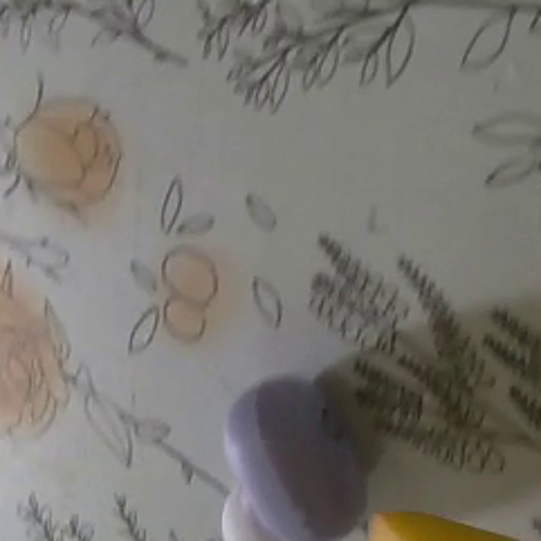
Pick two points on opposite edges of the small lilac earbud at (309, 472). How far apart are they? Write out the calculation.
Real span ≈ 1.6 cm
Edge pixels: (234, 472), (362, 472)
Apparent span = 362 - 234 = 128 px
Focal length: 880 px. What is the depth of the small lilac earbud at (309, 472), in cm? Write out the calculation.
Distance = focal length × real span / apparent span = 880 × 1.6 / 128 = 11.0 cm
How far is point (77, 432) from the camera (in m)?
0.140
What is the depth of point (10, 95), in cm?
13.3
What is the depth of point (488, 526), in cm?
10.7
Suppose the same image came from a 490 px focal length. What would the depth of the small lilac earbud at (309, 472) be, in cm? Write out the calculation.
Distance = focal length × real span / apparent span = 490 × 1.6 / 128 = 6.1 cm
